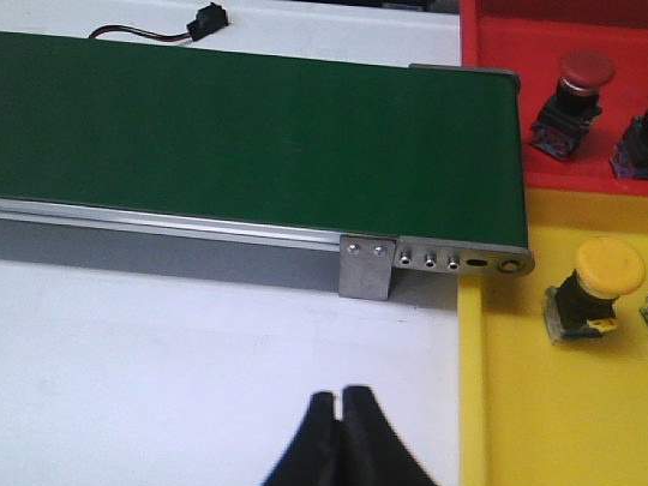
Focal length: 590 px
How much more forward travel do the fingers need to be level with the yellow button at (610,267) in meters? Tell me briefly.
Something like 0.207 meters.

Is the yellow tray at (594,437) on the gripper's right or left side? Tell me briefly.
Right, as far as I can tell.

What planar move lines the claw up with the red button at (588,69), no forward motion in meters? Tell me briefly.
Just 0.167 meters to the right and 0.059 meters up.

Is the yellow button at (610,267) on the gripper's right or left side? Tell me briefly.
Right.

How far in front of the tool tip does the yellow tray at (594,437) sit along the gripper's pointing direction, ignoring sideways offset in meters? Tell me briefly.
About 0.195 meters.

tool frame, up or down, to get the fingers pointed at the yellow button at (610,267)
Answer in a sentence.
In gripper coordinates, pointing straight at the yellow button at (610,267) requires the gripper to move down.

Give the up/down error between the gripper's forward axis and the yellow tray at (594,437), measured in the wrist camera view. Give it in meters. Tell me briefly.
Should be 0.140 meters down.

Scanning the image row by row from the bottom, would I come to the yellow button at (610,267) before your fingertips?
No.

